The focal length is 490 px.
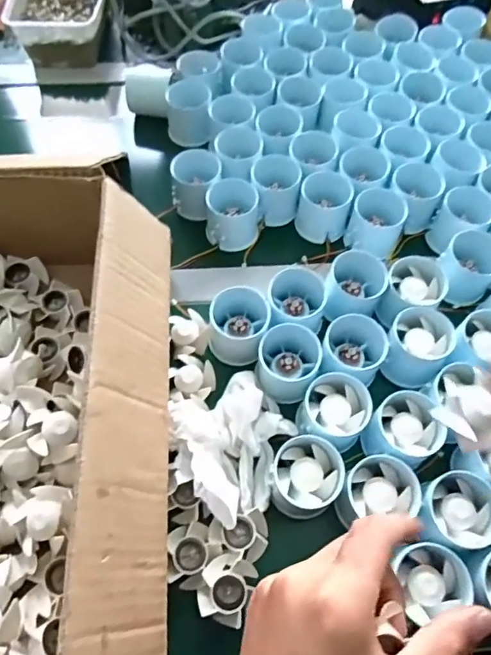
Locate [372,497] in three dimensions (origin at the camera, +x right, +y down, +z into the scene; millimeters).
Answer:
(93, 123, 356)

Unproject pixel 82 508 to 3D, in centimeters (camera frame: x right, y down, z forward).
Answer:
(-9.2, 10.2, 27.4)

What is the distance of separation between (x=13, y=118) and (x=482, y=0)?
30.63 inches

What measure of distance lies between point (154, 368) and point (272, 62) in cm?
42.9

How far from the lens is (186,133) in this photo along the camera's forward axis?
583mm

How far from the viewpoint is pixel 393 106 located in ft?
1.86

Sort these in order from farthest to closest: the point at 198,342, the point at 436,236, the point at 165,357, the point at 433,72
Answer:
the point at 433,72 > the point at 436,236 > the point at 198,342 > the point at 165,357

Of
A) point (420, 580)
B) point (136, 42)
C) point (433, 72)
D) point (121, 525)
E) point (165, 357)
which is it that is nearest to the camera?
point (121, 525)

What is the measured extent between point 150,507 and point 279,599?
0.394 ft

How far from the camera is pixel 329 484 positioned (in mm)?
359

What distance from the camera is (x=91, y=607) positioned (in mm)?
259

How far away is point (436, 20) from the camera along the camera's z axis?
66.6cm

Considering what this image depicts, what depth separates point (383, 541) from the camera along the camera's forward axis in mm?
240

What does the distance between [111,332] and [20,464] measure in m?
0.12

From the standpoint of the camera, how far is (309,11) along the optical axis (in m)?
0.66

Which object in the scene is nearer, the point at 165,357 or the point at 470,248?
the point at 165,357

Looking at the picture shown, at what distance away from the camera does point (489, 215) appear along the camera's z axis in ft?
1.60

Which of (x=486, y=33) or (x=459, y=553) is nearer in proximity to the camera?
(x=459, y=553)

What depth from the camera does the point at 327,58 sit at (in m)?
0.60

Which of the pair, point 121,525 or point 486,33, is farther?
point 486,33

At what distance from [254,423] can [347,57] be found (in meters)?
0.47

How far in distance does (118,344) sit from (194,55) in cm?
43.1

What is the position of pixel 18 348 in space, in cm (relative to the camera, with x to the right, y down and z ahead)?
(-17.9, 1.6, 38.6)
